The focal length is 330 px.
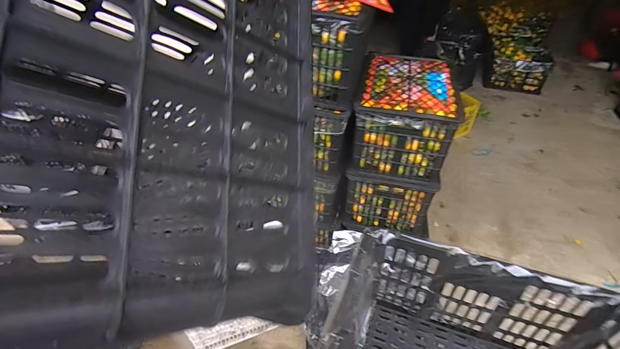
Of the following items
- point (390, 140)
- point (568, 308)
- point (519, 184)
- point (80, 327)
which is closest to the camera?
point (80, 327)

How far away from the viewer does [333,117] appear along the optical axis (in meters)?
1.097

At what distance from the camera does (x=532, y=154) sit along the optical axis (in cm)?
218.5

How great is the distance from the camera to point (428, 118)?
105.3cm

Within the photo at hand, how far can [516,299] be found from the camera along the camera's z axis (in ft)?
2.246

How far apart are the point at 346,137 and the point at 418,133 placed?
242mm

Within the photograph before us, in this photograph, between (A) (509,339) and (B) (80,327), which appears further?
(A) (509,339)

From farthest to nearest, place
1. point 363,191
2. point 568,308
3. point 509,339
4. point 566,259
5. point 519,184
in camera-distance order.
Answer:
point 519,184, point 566,259, point 363,191, point 509,339, point 568,308

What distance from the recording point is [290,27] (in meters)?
0.319

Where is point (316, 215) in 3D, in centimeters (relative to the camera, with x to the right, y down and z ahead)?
(2.8, 17.4, 141.0)

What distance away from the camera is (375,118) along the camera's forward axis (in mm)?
1101

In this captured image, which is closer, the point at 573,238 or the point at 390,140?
the point at 390,140

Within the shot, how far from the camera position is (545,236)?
1738mm

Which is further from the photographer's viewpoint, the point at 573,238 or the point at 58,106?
the point at 573,238

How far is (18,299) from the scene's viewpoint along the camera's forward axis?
15.1cm

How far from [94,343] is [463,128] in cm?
244.8

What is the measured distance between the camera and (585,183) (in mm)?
1963

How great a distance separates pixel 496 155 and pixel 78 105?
2.417 metres

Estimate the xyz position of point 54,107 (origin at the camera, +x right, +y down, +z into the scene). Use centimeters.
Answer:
(-13.8, -3.7, 18.0)

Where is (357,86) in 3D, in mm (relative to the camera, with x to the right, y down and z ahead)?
(178, -329, 1247)

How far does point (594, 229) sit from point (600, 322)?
4.741 ft

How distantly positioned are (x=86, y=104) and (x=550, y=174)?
2.455m

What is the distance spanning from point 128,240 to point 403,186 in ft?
3.793
